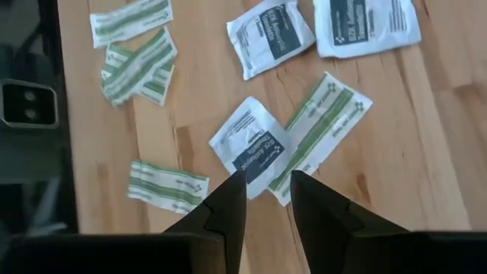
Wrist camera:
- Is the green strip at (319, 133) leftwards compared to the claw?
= no
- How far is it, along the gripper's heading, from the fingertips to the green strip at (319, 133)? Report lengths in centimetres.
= 5.1
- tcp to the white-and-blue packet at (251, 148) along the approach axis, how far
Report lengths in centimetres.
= 6.3
